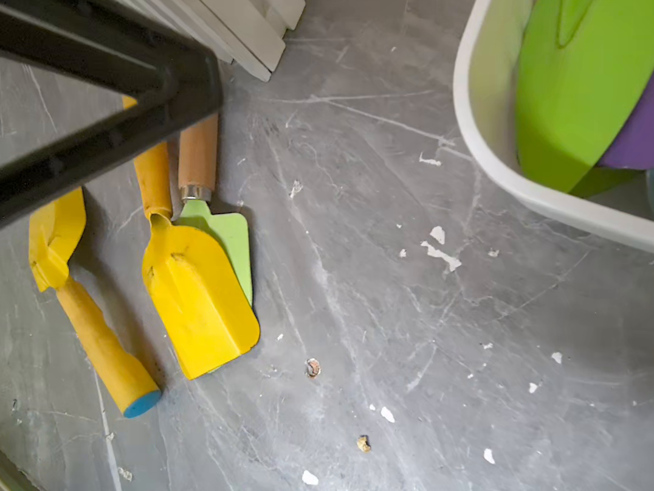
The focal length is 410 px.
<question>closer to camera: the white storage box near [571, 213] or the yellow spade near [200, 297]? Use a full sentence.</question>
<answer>When the white storage box near [571, 213] and the yellow spade near [200, 297] are compared by distance to the camera, the closer is the white storage box.</answer>
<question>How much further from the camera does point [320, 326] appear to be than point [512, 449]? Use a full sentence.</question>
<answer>In this image, point [320, 326] is behind point [512, 449] by roughly 57 millimetres.</answer>
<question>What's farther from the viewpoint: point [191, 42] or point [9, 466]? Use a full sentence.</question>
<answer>Of point [191, 42] and point [9, 466], the more distant from the viewpoint is point [9, 466].</answer>
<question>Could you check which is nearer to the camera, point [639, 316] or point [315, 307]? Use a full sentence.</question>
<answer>In the depth comparison of point [639, 316] and point [315, 307], the closer one is point [639, 316].</answer>
